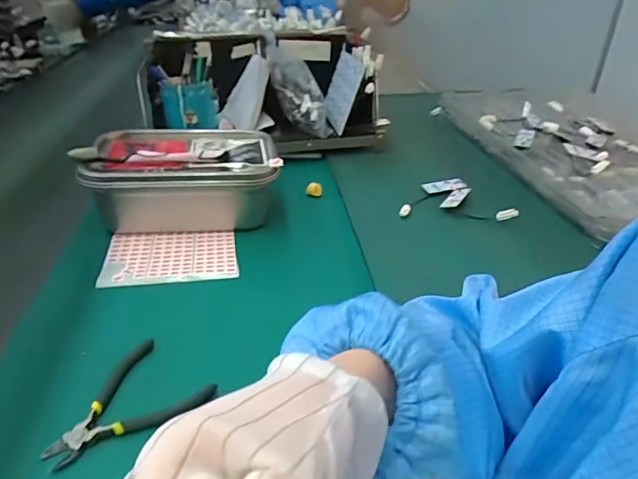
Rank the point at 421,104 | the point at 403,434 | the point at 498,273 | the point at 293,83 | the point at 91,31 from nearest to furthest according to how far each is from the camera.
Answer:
the point at 403,434 → the point at 498,273 → the point at 293,83 → the point at 421,104 → the point at 91,31

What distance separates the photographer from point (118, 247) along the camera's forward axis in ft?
1.894

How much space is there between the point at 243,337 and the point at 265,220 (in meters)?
0.192

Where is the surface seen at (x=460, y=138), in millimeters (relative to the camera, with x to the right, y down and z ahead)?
(263, -187, 866)

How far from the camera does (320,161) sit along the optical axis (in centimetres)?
83.7

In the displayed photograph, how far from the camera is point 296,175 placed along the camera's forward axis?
0.769 metres

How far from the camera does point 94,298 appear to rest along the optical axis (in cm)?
49.2

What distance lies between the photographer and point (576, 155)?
2.387 feet

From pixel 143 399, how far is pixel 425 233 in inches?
16.32

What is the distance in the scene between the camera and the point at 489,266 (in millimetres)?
631

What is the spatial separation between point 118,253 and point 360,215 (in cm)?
34.2

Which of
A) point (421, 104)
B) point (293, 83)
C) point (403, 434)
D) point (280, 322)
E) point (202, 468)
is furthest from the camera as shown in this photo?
point (421, 104)

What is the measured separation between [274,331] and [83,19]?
1.643 meters

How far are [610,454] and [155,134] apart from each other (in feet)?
2.048

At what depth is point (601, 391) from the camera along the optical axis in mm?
237

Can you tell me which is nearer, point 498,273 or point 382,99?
point 498,273

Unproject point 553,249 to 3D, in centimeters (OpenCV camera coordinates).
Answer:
(29.9, 1.3, 59.5)

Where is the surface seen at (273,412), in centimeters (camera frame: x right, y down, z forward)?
(-1.6, 6.1, 16.5)

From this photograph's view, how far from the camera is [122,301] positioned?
49.0cm

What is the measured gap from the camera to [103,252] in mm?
564

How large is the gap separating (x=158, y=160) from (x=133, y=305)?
0.627ft

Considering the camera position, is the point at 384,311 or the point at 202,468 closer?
the point at 202,468

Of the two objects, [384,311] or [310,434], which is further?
[384,311]
